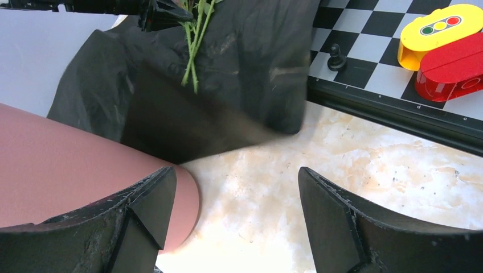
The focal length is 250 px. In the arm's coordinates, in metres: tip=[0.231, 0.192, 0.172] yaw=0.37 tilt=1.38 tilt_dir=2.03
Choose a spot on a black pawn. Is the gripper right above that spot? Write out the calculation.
Black pawn: at (338, 60)
Where the gripper would land: (297, 217)
Error right in the image ≈ 0.078 m
Error up in the image ≈ 0.157 m
Image right, in the arm's axes = (cos(yaw), sin(yaw)) = (cos(0.37), sin(0.37)) = (0.932, 0.362)
Image up, in the arm's axes = (-sin(yaw), cos(yaw)) = (-0.362, 0.932)
Move = error right × image right + error up × image up = 0.078 × (0.932, 0.362) + 0.157 × (-0.362, 0.932) = (0.016, 0.175) m
Goal = tip + move = (0.231, 0.192) + (0.016, 0.175) = (0.247, 0.367) m
Distance to move = √(0.016² + 0.175²) = 0.176 m
Lined up (within 0.02 m)? 0.176 ≥ 0.02, so no
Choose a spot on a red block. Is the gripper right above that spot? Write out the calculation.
Red block: at (450, 73)
Where the gripper would land: (297, 217)
Error right in the image ≈ 0.158 m
Error up in the image ≈ 0.091 m
Image right, in the arm's axes = (cos(yaw), sin(yaw)) = (cos(0.37), sin(0.37)) = (0.932, 0.362)
Image up, in the arm's axes = (-sin(yaw), cos(yaw)) = (-0.362, 0.932)
Move = error right × image right + error up × image up = 0.158 × (0.932, 0.362) + 0.091 × (-0.362, 0.932) = (0.114, 0.142) m
Goal = tip + move = (0.231, 0.192) + (0.114, 0.142) = (0.345, 0.334) m
Distance to move = √(0.114² + 0.142²) = 0.182 m
Lined up (within 0.02 m)? 0.182 ≥ 0.02, so no
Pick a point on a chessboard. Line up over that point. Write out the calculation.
Chessboard: at (369, 91)
Where the gripper would land: (297, 217)
Error right in the image ≈ 0.101 m
Error up in the image ≈ 0.115 m
Image right, in the arm's axes = (cos(yaw), sin(yaw)) = (cos(0.37), sin(0.37)) = (0.932, 0.362)
Image up, in the arm's axes = (-sin(yaw), cos(yaw)) = (-0.362, 0.932)
Move = error right × image right + error up × image up = 0.101 × (0.932, 0.362) + 0.115 × (-0.362, 0.932) = (0.053, 0.144) m
Goal = tip + move = (0.231, 0.192) + (0.053, 0.144) = (0.284, 0.336) m
Distance to move = √(0.053² + 0.144²) = 0.153 m
Lined up already (within 0.02 m)? 0.153 ≥ 0.02, so no
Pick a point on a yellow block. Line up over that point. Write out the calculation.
Yellow block: at (453, 22)
Where the gripper would land: (297, 217)
Error right in the image ≈ 0.176 m
Error up in the image ≈ 0.142 m
Image right, in the arm's axes = (cos(yaw), sin(yaw)) = (cos(0.37), sin(0.37)) = (0.932, 0.362)
Image up, in the arm's axes = (-sin(yaw), cos(yaw)) = (-0.362, 0.932)
Move = error right × image right + error up × image up = 0.176 × (0.932, 0.362) + 0.142 × (-0.362, 0.932) = (0.113, 0.196) m
Goal = tip + move = (0.231, 0.192) + (0.113, 0.196) = (0.344, 0.388) m
Distance to move = √(0.113² + 0.196²) = 0.226 m
Lined up already (within 0.02 m)? 0.226 ≥ 0.02, so no
